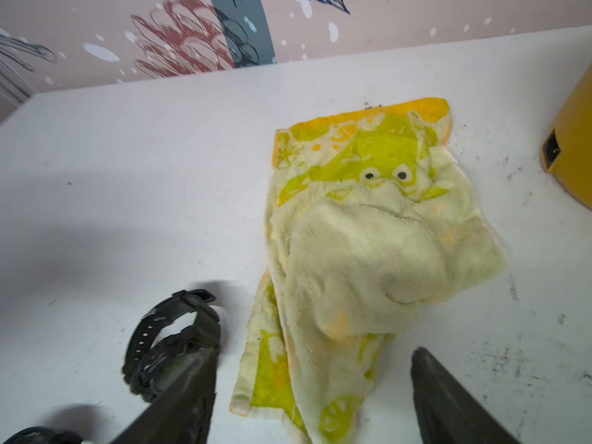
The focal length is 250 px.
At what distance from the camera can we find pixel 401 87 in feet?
1.13

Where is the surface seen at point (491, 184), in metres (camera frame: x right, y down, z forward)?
(0.201, -0.036, 0.239)

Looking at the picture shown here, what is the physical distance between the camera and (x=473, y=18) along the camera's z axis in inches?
14.56

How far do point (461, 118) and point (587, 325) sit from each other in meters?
0.23

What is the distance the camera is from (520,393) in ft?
0.52

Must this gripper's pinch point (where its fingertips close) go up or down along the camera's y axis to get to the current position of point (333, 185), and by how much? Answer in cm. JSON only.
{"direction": "up", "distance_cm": 8.7}

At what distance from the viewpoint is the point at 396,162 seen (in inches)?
10.76

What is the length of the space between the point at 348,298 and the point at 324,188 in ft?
0.38

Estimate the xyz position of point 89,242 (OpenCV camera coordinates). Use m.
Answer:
(-0.256, 0.024, 0.332)

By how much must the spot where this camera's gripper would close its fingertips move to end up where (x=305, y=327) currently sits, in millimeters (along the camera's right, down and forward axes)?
(0, 28, 104)

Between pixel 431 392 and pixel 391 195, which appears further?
pixel 391 195

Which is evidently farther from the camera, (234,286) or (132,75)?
(132,75)

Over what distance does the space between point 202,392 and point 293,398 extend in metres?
0.12

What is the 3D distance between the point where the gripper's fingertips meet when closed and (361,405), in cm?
9.8

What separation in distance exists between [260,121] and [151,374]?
0.32 metres

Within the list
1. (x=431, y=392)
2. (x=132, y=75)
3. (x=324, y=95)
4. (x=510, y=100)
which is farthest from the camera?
(x=132, y=75)

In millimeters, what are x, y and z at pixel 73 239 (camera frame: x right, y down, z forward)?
(-283, 21, 342)

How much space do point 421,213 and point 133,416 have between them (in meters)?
0.29

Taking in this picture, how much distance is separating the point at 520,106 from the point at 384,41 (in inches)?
9.70

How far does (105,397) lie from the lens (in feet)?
0.75

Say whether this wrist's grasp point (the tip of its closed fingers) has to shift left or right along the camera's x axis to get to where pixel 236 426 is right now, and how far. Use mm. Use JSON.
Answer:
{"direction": "left", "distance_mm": 52}

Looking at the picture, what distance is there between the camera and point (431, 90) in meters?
0.33

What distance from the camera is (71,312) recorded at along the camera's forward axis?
284 mm

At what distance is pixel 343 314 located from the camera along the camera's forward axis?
0.20 metres

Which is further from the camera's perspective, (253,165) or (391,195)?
(253,165)

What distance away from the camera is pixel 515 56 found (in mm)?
322

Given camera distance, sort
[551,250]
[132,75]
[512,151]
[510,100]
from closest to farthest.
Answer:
[551,250]
[512,151]
[510,100]
[132,75]
